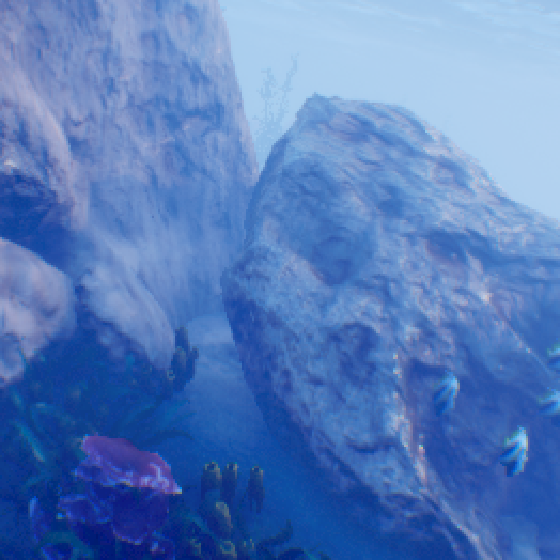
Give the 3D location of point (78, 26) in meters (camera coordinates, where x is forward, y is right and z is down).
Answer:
(9.46, -2.99, -3.75)

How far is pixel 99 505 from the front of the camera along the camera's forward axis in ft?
20.1

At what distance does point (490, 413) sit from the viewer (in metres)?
9.09

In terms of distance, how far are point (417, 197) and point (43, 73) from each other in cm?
589

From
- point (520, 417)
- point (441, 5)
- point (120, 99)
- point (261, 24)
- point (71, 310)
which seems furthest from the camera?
point (261, 24)

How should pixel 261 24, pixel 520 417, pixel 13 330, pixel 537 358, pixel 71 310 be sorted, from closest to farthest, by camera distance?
pixel 13 330 → pixel 71 310 → pixel 520 417 → pixel 537 358 → pixel 261 24

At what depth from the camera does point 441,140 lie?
1231 centimetres

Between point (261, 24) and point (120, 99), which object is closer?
point (120, 99)

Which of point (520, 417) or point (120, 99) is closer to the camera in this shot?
point (520, 417)

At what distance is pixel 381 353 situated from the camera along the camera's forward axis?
8.69 metres

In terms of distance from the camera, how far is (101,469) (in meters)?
6.26

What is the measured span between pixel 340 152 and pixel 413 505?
213 inches

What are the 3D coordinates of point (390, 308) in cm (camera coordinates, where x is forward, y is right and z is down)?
(917, 139, 31)

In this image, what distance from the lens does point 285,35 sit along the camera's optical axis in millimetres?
73223

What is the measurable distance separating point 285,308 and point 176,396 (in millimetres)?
1723

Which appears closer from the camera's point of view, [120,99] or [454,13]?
[120,99]

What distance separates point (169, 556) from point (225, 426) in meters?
2.28

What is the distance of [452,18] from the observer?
39.8 metres

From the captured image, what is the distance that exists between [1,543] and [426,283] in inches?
239

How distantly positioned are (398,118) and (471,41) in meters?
38.3

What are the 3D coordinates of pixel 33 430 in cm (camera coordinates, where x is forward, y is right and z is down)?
(708, -255, 149)

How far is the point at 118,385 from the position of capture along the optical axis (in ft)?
25.4

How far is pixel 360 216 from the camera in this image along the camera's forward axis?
33.1 ft
